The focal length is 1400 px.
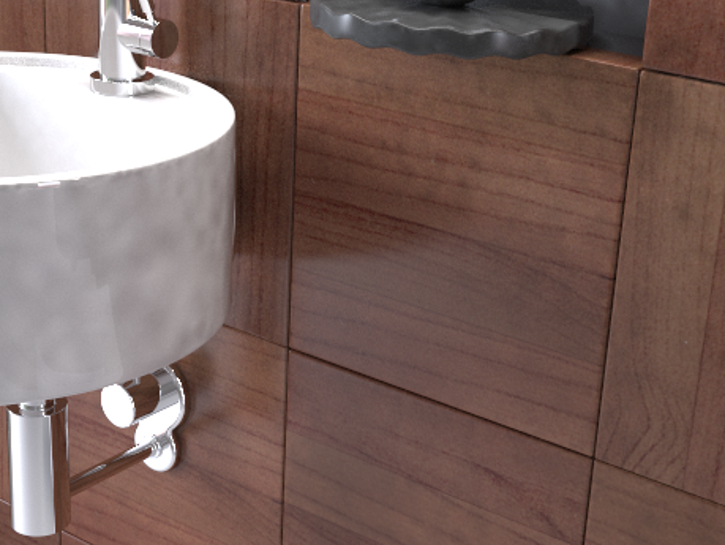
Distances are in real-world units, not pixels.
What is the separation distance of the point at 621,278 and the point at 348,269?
10.4 inches

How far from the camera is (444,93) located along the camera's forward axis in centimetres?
111

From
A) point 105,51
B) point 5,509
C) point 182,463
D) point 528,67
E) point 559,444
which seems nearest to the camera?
point 528,67

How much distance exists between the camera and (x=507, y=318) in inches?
44.5

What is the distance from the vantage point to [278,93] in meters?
1.21

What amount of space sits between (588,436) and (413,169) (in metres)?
0.26

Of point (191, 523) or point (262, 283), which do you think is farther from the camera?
point (191, 523)

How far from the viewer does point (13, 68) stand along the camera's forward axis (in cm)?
131

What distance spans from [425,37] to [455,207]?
19 cm

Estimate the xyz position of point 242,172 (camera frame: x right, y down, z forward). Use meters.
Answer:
(-0.11, -0.09, 1.26)

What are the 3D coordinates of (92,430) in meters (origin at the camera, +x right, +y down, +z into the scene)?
(-0.29, 0.17, 1.49)

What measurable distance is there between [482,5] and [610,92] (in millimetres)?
129

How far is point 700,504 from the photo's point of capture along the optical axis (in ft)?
3.50

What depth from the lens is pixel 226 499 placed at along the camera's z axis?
54.9 inches

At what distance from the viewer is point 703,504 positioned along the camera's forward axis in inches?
41.9

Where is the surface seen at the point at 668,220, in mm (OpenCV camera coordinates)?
(225, -38, 1020)

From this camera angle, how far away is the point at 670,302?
1.04 m

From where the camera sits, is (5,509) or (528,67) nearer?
(528,67)

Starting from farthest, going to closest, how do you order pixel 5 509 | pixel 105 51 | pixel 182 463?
pixel 5 509
pixel 182 463
pixel 105 51

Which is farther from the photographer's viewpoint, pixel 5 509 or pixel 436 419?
pixel 5 509

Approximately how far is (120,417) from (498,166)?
1.60 ft

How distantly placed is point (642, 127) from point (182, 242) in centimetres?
35

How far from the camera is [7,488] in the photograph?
5.30 ft
